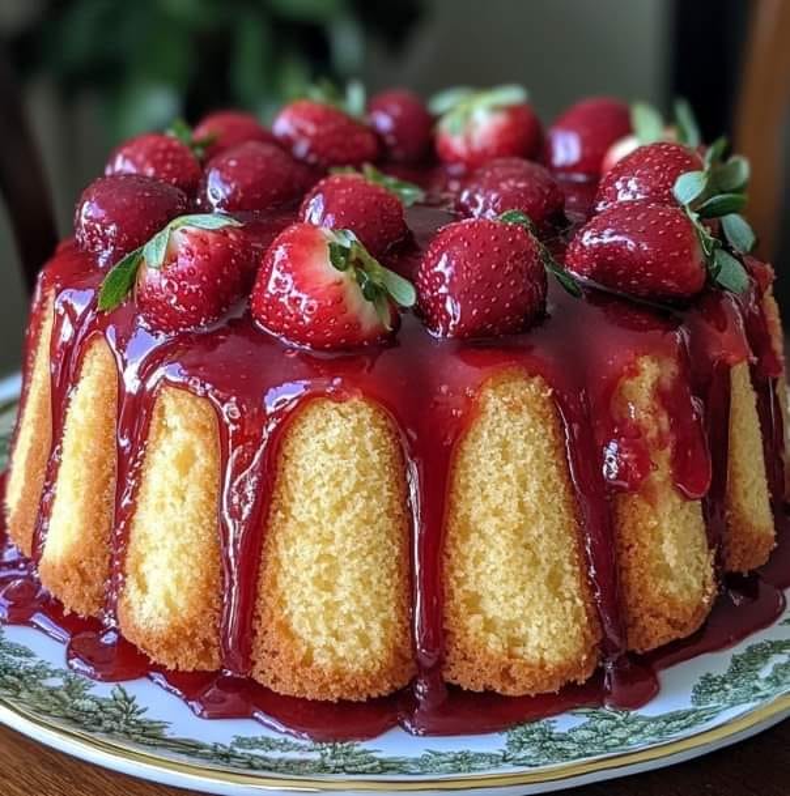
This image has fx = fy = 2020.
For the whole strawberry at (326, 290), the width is 27 millimeters.
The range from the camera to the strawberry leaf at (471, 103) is 613 millimeters.
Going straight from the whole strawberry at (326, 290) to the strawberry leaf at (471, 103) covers 171 millimeters.
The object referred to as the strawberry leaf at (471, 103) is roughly 29 millimeters long.
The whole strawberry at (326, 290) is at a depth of 460 millimeters.
